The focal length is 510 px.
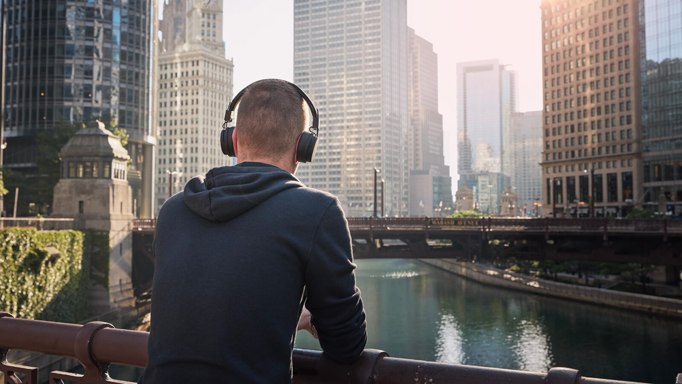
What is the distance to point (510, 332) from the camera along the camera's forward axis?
129 ft

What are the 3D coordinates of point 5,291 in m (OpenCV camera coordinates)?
(-15.88, 4.71, 24.27)

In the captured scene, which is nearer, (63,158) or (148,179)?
(63,158)

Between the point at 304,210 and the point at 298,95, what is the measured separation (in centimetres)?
68

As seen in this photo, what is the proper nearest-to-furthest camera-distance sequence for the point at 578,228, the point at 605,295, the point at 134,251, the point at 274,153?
the point at 274,153, the point at 578,228, the point at 134,251, the point at 605,295

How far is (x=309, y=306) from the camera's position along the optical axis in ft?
7.48

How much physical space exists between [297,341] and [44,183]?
2915 centimetres

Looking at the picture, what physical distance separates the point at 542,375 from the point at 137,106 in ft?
223

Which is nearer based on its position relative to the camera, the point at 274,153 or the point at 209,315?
the point at 209,315

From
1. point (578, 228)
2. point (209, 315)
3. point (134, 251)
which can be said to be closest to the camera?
point (209, 315)

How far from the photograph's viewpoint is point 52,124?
5797 cm

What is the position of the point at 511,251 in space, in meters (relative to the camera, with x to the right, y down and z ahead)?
(11.54, 4.02, 34.69)

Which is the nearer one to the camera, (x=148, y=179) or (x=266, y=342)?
(x=266, y=342)

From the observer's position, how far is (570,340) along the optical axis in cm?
3672

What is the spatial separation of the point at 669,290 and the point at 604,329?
13198mm

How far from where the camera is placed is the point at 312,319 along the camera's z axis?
2359 mm

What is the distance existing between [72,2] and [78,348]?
214 feet

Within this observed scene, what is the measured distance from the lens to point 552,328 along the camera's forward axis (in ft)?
132

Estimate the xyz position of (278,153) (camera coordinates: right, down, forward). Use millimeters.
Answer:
(-299, -185, 2455)

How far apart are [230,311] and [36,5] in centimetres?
6845

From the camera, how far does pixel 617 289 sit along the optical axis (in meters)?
50.7

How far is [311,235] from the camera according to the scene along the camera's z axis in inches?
83.1

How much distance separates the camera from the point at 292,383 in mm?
2521
